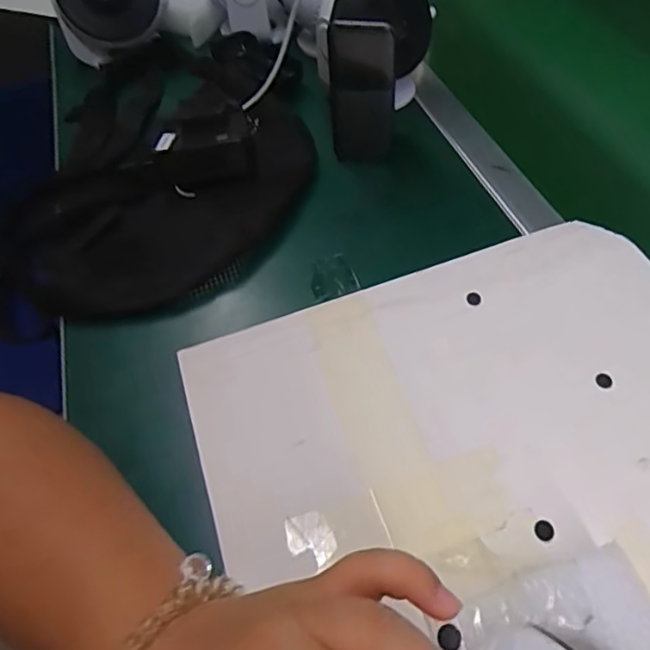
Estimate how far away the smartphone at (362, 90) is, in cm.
47.9
